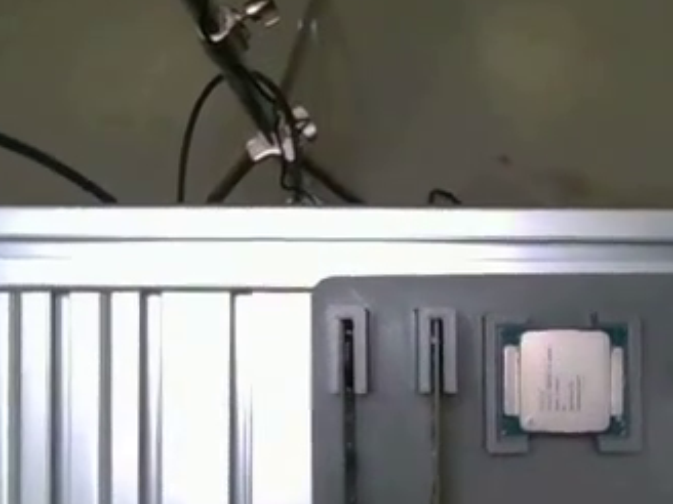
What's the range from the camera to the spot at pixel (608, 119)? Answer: I'd estimate 1.229 m.
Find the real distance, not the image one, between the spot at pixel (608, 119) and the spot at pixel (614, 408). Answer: approx 0.991 m
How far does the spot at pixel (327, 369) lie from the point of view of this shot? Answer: 0.342 m or so.
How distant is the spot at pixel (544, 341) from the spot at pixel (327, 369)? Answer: roughly 0.092 m
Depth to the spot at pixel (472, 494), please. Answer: That's 0.331 m.
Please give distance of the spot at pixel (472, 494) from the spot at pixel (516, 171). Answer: It comes to 0.943 m.
